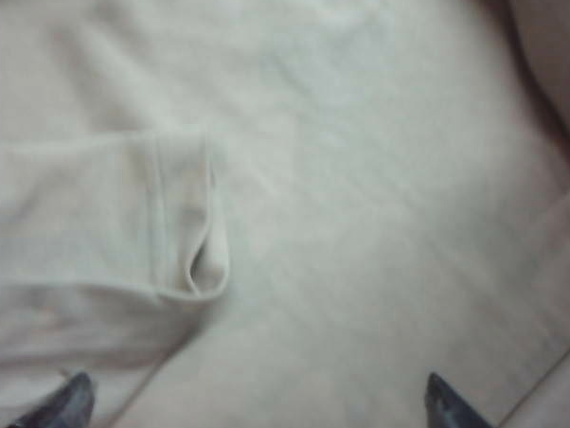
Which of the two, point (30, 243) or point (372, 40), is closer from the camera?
point (30, 243)

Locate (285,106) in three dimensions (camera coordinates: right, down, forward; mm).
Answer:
(0, -52, 207)

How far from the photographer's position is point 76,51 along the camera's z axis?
0.18m

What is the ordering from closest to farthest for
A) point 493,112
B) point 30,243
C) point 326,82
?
point 30,243 → point 326,82 → point 493,112

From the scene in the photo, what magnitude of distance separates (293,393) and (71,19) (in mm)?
180

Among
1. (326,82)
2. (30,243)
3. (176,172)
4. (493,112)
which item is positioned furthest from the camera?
(493,112)

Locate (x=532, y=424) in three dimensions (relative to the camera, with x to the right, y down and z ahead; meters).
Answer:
(0.136, 0.116, 0.233)

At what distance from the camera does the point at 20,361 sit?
14.0cm

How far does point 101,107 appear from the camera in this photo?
175 mm

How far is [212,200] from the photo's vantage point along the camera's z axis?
0.596 feet

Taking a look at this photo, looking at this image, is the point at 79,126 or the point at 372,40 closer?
the point at 79,126

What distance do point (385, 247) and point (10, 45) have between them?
18.1cm

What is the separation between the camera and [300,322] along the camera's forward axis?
18.7 cm

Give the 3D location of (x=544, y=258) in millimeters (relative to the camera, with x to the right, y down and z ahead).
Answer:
(159, 27, 260)

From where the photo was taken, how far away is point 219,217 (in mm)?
181

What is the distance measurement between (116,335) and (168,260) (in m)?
0.03

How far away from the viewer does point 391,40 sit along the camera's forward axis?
240mm

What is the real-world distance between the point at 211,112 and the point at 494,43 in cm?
19.8

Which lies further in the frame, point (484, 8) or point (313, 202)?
point (484, 8)

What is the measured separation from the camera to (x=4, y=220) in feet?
0.50

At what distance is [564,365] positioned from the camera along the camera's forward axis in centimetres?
25.0

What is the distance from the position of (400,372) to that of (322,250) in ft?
0.24

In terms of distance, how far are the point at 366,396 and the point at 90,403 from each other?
136mm
